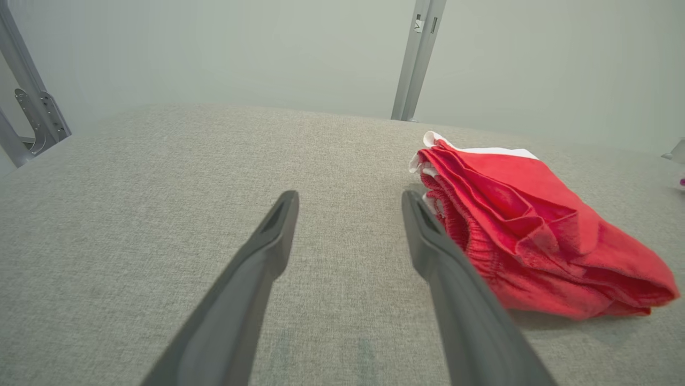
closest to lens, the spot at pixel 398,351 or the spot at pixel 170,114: spot at pixel 398,351
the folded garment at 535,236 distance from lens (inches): 5.5
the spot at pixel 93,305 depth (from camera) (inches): 5.9
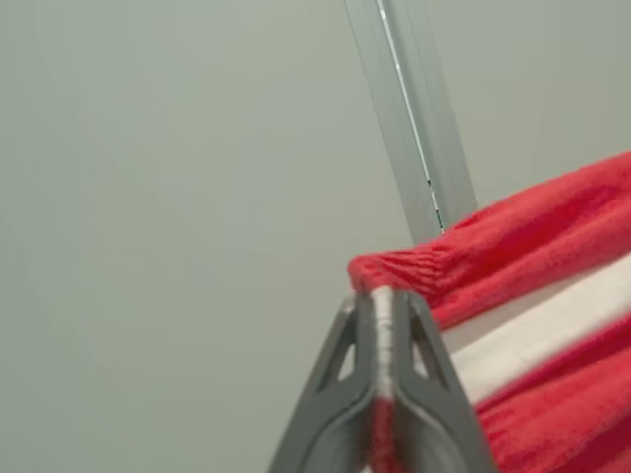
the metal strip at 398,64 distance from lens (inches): 19.9
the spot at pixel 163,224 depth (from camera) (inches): 19.1
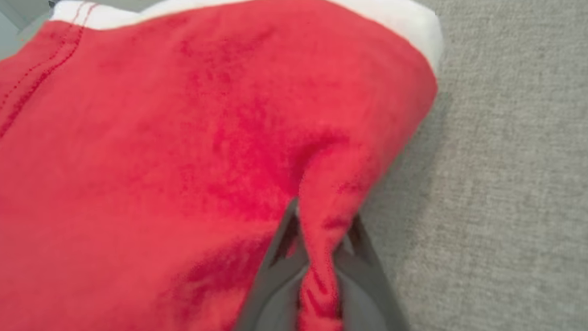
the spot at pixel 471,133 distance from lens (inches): 4.7
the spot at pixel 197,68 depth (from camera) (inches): 5.0
